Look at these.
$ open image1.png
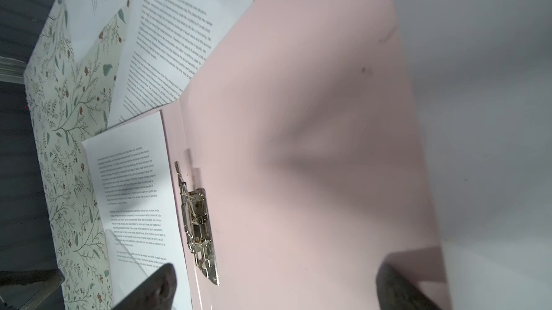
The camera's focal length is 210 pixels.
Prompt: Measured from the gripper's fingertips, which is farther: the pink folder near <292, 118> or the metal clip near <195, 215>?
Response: the metal clip

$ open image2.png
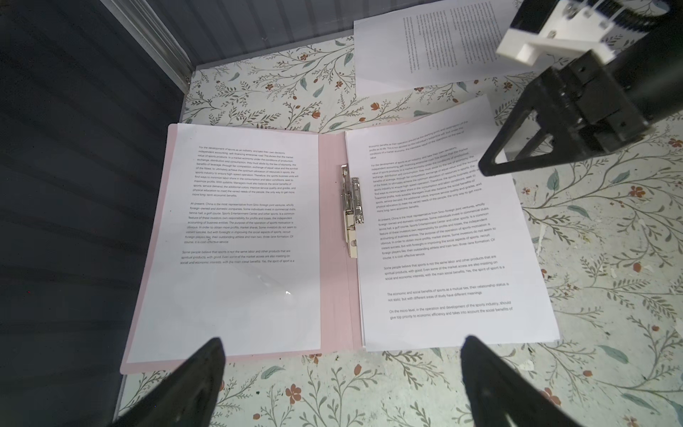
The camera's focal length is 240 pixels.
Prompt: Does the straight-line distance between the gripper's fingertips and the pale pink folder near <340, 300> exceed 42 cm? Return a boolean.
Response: false

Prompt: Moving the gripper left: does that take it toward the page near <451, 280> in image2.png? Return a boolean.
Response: false

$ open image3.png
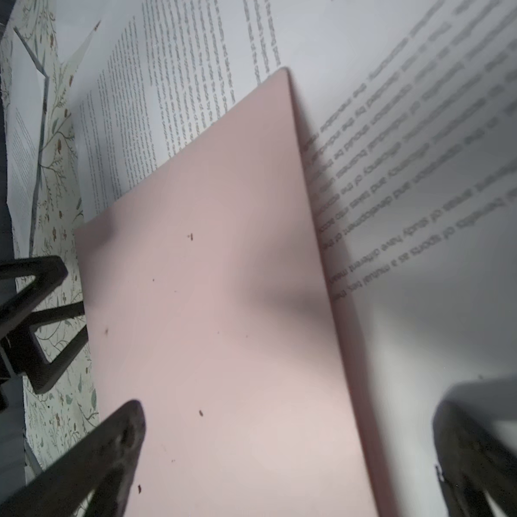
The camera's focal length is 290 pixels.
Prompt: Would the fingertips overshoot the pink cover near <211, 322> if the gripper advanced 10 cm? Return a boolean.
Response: true

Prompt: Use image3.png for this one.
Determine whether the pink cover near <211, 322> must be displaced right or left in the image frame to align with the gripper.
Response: right

